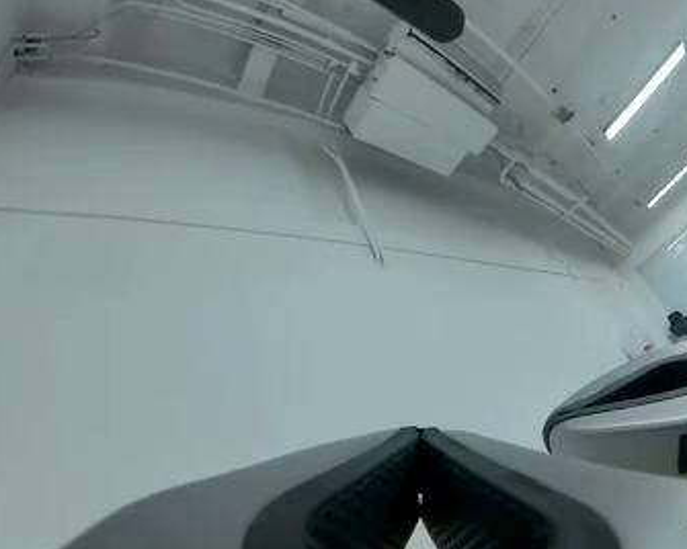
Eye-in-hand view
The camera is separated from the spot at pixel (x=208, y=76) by 5.3 ft.
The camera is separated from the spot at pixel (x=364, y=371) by 3.2 ft.
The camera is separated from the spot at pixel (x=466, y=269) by 5.7 ft.
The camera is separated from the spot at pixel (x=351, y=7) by 5.4 ft.
